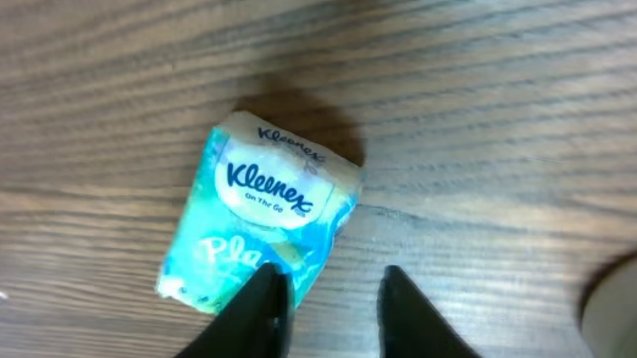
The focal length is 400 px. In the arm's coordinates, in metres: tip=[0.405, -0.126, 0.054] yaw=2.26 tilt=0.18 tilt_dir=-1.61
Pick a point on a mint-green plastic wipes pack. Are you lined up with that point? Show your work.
Mint-green plastic wipes pack: pixel (275, 191)
Where the gripper would land: (338, 224)
Error right in the image ≈ -0.018 m
Error up in the image ≈ 0.011 m
Image right, in the arm's axes = (cos(yaw), sin(yaw)) = (cos(2.26), sin(2.26)) = (-0.636, 0.772)
Image up, in the arm's axes = (-sin(yaw), cos(yaw)) = (-0.772, -0.636)
Move = error right × image right + error up × image up = -0.018 × (-0.636, 0.772) + 0.011 × (-0.772, -0.636) = (0.003, -0.021) m
Goal = tip + move = (0.405, -0.126) + (0.003, -0.021) = (0.408, -0.147) m
Distance to move = √(0.003² + (-0.021)²) = 0.021 m
Lined up (within 0.02 m)? 0.021 ≥ 0.02, so no
